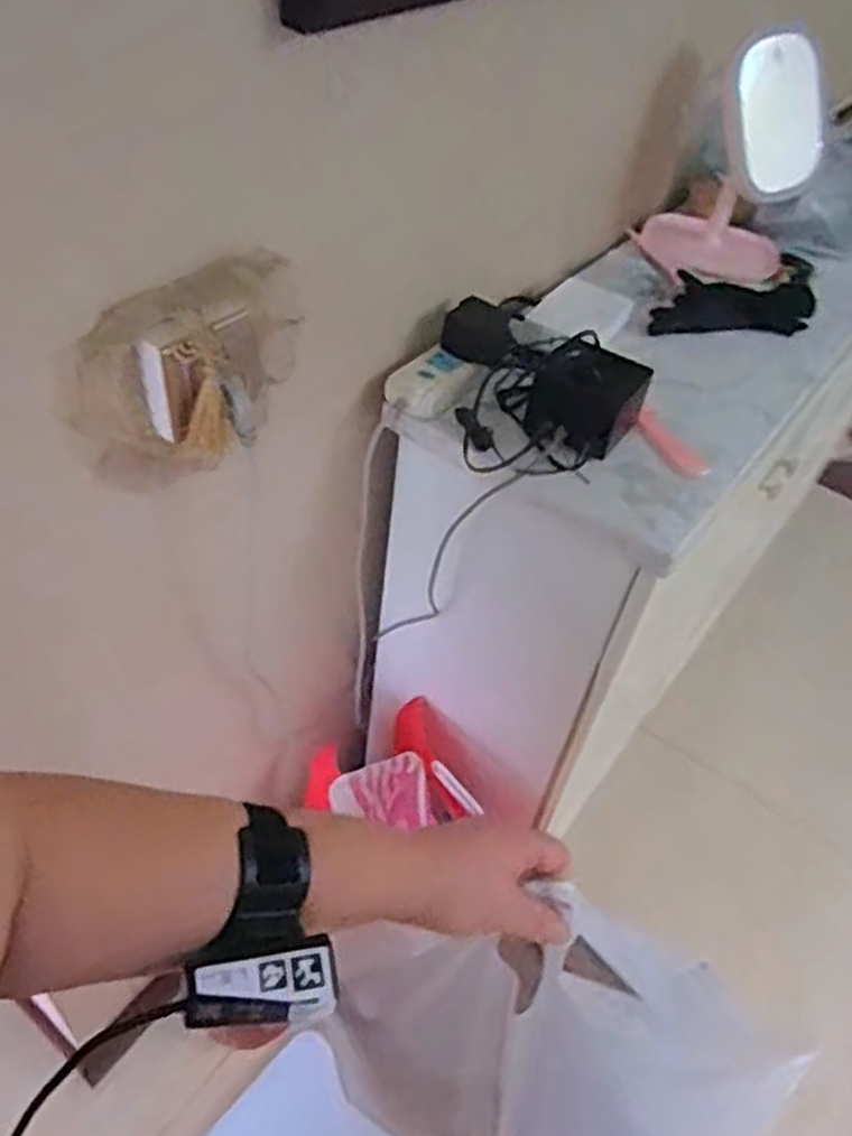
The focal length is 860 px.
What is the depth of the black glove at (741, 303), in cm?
104.7
